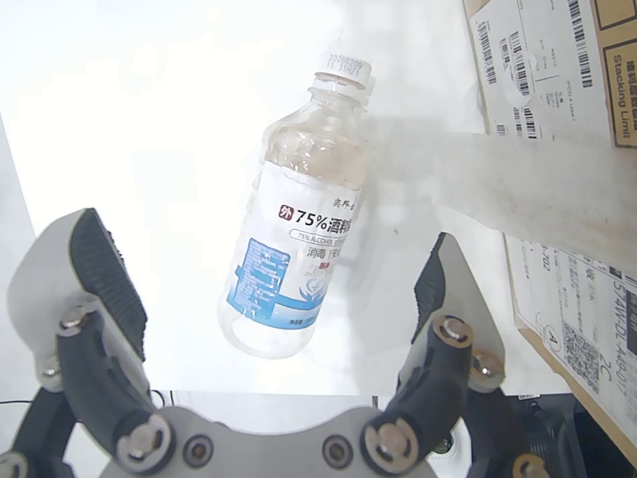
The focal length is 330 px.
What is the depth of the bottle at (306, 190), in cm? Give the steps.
Real size ≈ 17.3 cm
Opposite edges: (262, 356), (342, 55)
Apparent size = sqrt((342 - 262)^2 + (356 - 55)^2) = 311 px
Depth = focal length * real size / apparent size = 330 * 17.3 / 311 = 18.4 cm
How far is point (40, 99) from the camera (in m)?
0.246
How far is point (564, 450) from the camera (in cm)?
59.8
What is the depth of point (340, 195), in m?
0.172
